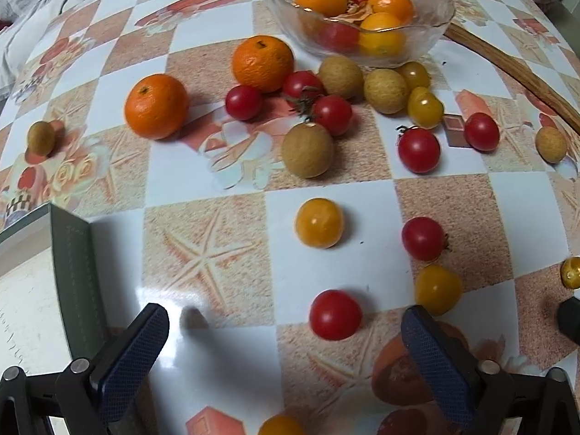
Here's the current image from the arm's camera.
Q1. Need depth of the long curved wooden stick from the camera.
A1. ~15.8 centimetres

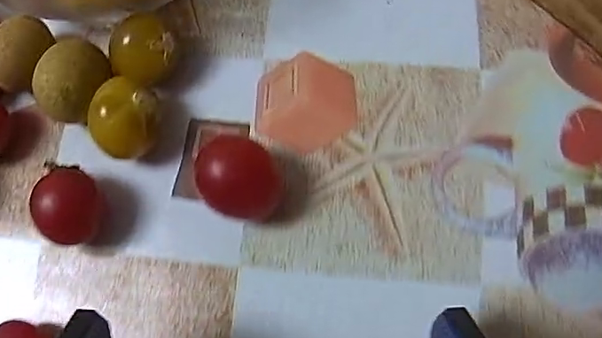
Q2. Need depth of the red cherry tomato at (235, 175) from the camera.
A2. ~13.8 centimetres

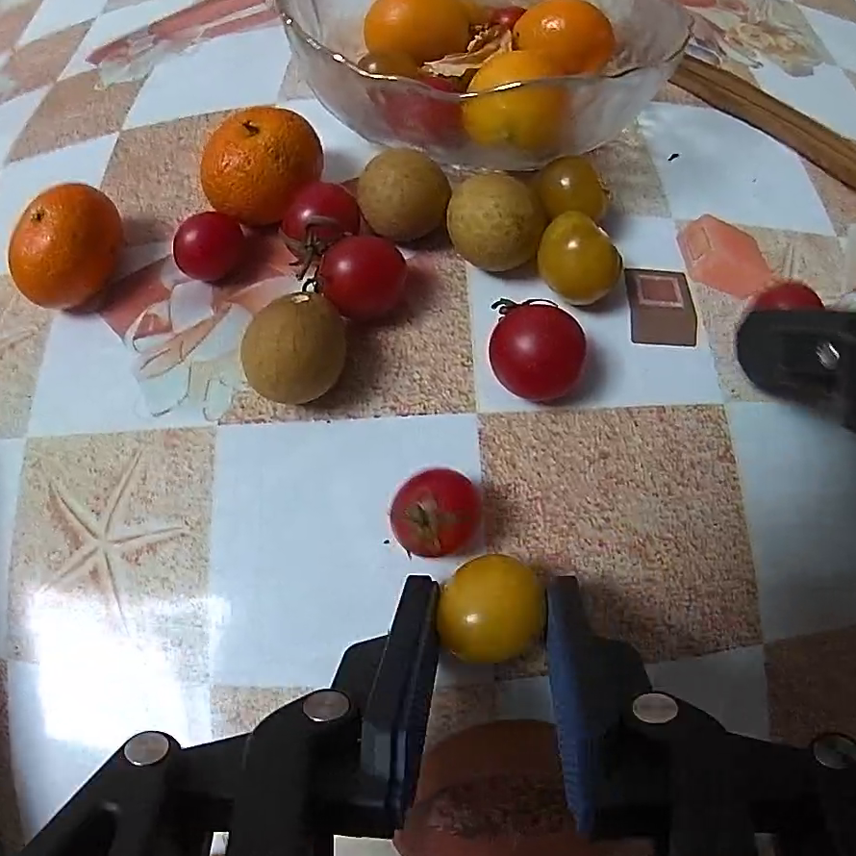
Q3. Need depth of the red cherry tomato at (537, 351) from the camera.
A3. ~13.3 centimetres

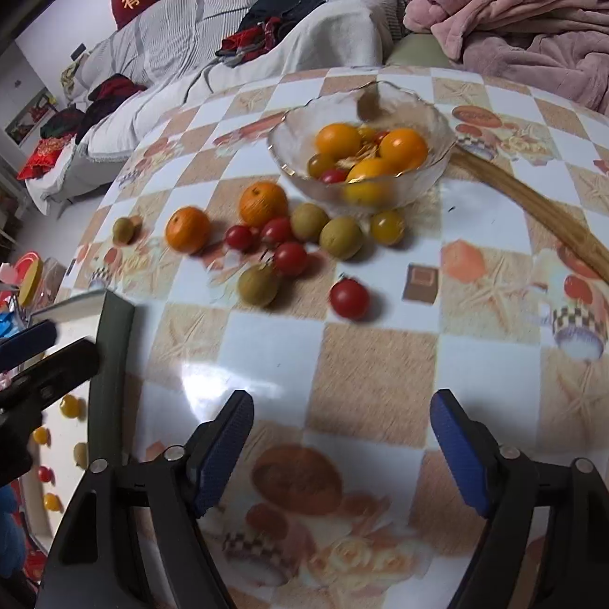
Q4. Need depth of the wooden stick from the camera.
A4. ~15.9 centimetres

